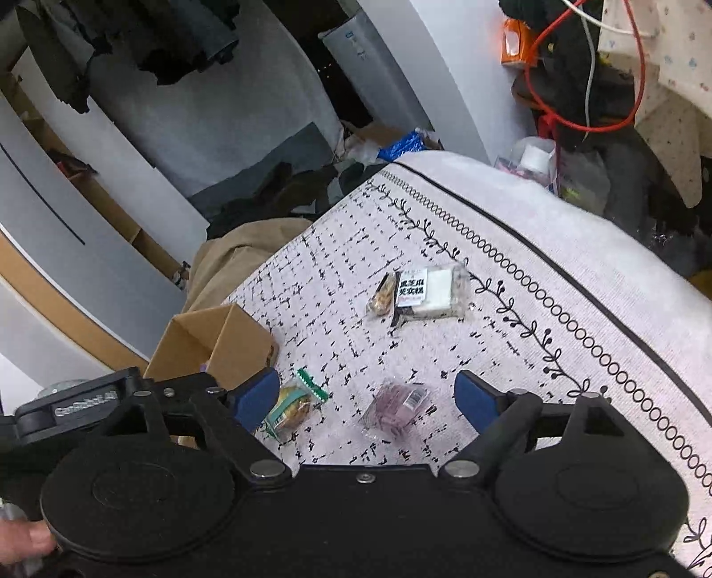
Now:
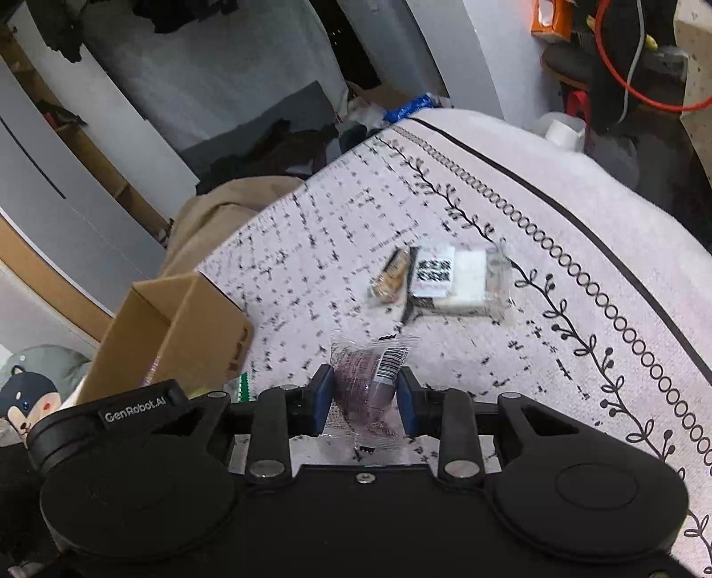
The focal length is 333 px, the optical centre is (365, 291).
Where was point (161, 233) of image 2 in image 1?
[176, 275]
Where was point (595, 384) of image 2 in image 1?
[538, 356]
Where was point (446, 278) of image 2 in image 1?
[421, 291]
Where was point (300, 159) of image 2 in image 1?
[304, 200]
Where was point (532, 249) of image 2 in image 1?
[488, 263]
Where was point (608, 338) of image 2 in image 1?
[547, 322]
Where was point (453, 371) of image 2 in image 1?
[431, 358]
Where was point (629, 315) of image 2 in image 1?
[563, 303]
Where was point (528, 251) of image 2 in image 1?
[485, 265]
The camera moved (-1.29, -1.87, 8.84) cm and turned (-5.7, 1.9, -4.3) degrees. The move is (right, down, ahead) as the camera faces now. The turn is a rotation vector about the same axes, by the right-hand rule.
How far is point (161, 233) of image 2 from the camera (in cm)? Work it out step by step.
Match in image 1: (176, 275)
Lens distortion: too large to triangulate
Depth ~ 164.0 cm
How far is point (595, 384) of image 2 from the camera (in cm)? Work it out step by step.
Match in image 1: (538, 356)
Lens distortion: too large to triangulate
Depth ~ 16.4 cm
